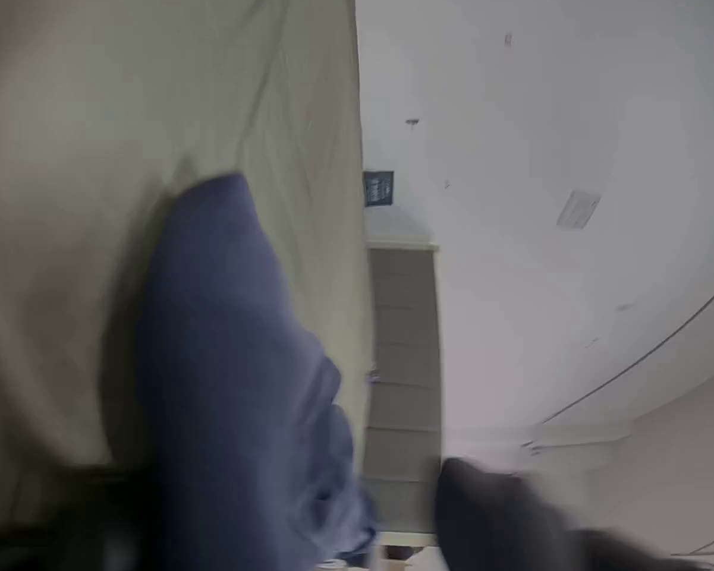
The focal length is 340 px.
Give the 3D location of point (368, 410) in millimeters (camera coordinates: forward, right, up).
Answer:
(1046, 45, -402)

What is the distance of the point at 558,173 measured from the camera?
116.8 centimetres

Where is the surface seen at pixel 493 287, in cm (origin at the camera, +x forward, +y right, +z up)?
(181.0, 76.7, -0.4)

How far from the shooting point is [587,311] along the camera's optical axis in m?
1.91

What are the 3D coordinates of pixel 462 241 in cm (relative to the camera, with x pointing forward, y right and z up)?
(154.0, 49.4, 20.9)

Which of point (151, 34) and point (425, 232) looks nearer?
point (151, 34)

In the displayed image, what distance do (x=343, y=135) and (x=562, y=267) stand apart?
155.0 centimetres

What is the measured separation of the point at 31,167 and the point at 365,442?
3.534 feet

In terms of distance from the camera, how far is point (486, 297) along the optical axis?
74.16 inches

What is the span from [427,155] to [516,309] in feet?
4.00

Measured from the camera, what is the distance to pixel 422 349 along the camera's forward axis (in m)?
1.19

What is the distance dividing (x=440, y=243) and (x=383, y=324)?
21.90 inches

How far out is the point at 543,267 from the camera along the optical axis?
1.63 metres

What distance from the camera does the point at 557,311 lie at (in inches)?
76.43

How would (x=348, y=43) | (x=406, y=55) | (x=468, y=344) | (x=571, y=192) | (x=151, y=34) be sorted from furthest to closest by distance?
(x=468, y=344) → (x=571, y=192) → (x=406, y=55) → (x=348, y=43) → (x=151, y=34)

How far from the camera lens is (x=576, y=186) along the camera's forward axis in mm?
1204

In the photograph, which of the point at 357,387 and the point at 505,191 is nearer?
the point at 357,387

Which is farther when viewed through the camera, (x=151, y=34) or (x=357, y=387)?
(x=357, y=387)

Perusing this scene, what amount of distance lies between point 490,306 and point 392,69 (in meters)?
1.47

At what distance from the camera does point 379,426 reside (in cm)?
101.5

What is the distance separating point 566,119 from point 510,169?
30.3cm

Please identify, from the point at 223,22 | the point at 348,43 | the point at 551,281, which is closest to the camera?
the point at 223,22

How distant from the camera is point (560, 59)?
2.637 feet
